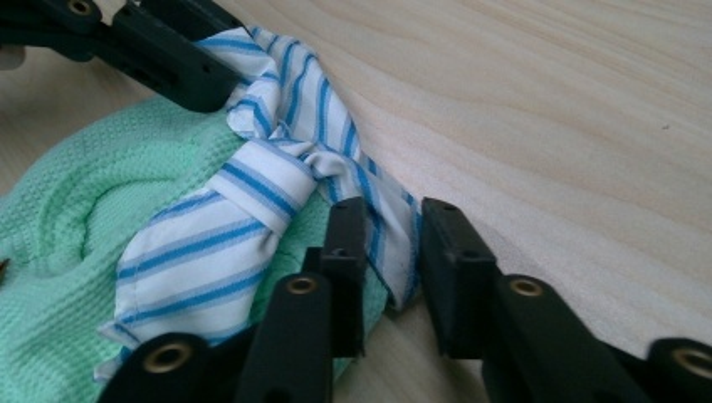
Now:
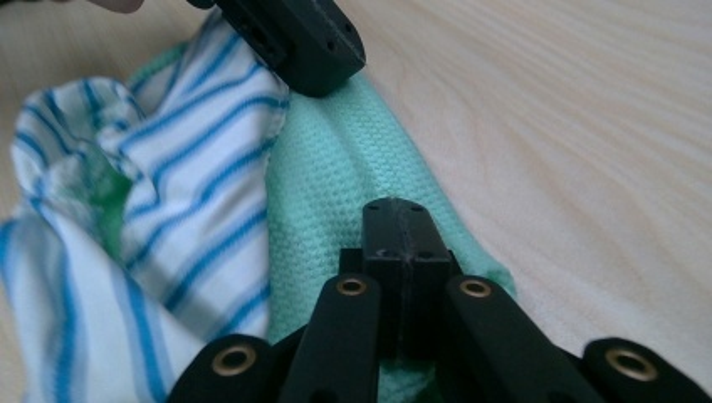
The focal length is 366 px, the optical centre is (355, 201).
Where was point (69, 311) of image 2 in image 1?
out of view
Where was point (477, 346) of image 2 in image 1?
on the gripper
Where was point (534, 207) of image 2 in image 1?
hidden
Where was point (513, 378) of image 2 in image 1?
on the gripper
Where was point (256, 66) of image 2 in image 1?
moved
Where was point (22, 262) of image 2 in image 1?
out of view
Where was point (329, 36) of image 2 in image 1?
moved
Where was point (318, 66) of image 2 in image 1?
moved
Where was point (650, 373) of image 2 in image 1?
on the gripper
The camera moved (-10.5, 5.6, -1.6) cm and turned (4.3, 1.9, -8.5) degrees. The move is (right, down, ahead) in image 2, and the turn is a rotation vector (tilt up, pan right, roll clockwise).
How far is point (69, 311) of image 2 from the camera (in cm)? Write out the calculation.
Same point in image 1: out of view, so can't triangulate
Depth by eye ≈ 8.3 cm
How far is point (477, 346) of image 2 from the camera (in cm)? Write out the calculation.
Same point in image 1: it moves with the camera, so can't triangulate
Depth by eye ≈ 5.4 cm
